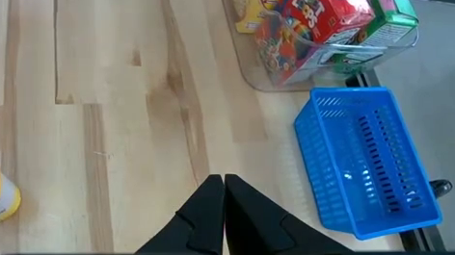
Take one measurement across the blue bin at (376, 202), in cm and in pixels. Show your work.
Physical span ≈ 11.5 cm
Edge pixels: (308, 175), (412, 145)
Apparent span = √((412 - 308)² + (175 - 145)²) = 108 px
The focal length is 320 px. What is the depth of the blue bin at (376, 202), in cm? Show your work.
Distance from the camera = focal length × physical span / apparent span = 320 × 11.5 / 108 = 34.1 cm
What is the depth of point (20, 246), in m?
0.251
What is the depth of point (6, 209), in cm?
23.5
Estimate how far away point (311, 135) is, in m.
0.335
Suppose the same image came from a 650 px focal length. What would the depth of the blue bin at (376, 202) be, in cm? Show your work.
Distance from the camera = focal length × physical span / apparent span = 650 × 11.5 / 108 = 69.2 cm
